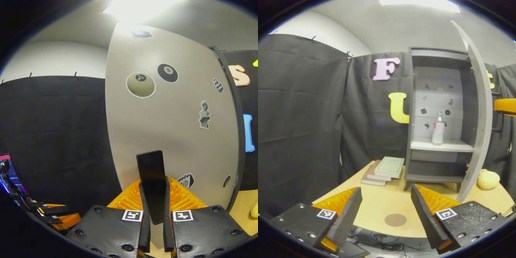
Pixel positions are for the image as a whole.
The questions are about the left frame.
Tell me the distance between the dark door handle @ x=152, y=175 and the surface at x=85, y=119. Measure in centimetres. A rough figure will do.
115 centimeters
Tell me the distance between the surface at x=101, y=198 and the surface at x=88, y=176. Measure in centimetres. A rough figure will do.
33 centimeters
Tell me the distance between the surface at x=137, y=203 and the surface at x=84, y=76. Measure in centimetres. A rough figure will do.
148 centimeters
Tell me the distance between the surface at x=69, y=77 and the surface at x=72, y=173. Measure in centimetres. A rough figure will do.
114 centimeters
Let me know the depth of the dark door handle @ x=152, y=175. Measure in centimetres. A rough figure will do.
12 centimeters
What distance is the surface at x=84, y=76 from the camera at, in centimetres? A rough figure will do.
120 centimeters
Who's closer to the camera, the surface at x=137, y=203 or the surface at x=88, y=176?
the surface at x=137, y=203
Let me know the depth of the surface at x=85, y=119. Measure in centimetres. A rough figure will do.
115 centimeters
